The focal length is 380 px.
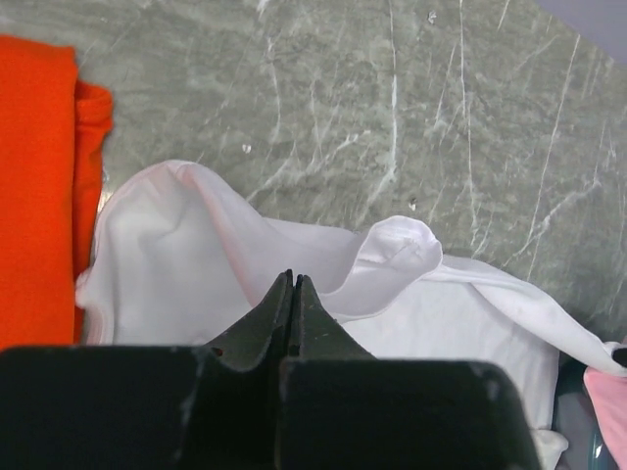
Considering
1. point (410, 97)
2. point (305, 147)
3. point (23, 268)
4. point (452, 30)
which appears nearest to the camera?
point (23, 268)

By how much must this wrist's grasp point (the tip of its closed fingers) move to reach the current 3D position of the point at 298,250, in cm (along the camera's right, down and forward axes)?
(-0.5, -0.7, 16.0)

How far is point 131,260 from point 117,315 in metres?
0.037

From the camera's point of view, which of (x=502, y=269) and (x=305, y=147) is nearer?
(x=305, y=147)

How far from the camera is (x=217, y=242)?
11.38 inches

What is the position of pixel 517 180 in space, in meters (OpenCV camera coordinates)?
(0.252, -0.070, 0.466)

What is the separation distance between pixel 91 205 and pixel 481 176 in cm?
38.6

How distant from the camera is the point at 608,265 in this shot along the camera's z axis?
0.576 meters

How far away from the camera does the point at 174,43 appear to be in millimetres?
274

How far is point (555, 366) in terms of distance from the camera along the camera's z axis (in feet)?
1.668

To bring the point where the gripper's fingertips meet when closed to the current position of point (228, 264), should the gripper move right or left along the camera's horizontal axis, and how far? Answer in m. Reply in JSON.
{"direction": "left", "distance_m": 0.058}

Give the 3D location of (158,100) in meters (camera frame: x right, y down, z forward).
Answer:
(-0.109, -0.097, 0.269)

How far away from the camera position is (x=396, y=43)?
0.372 meters

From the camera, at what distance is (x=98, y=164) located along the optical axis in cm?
24.3

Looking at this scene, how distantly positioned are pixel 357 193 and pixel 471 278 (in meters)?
0.155

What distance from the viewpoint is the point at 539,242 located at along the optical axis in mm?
488

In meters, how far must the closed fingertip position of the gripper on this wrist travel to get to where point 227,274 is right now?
0.156

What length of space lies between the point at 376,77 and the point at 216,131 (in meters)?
0.168

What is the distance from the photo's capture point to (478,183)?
0.431 m

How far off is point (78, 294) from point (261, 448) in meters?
0.206

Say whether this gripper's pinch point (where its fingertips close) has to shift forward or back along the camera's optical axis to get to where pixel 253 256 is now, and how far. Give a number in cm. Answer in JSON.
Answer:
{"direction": "forward", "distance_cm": 12.8}

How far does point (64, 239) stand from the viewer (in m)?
0.220

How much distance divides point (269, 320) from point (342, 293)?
21.5 centimetres

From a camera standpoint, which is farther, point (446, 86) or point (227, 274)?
point (446, 86)

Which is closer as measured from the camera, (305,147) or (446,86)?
(305,147)

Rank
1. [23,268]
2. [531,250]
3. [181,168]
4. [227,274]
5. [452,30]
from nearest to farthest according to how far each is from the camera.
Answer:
[23,268]
[181,168]
[227,274]
[452,30]
[531,250]

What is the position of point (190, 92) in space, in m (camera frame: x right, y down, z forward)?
(-0.089, -0.106, 0.279)
